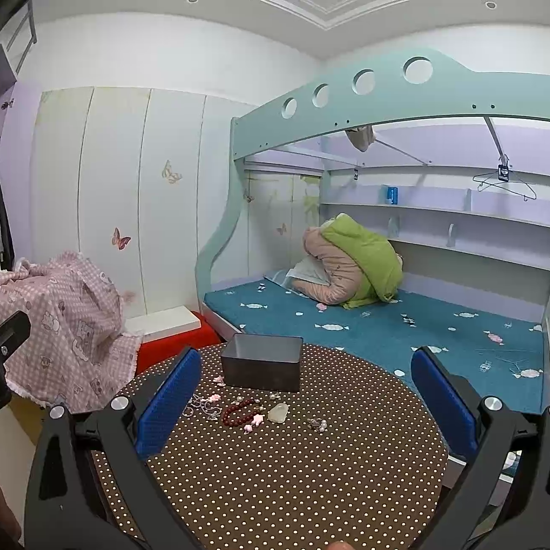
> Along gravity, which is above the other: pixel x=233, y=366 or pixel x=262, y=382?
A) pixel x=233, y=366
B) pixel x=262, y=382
A
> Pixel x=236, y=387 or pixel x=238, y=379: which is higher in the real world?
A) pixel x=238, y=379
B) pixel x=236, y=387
A
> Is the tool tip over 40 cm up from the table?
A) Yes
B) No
B
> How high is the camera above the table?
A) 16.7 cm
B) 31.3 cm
B
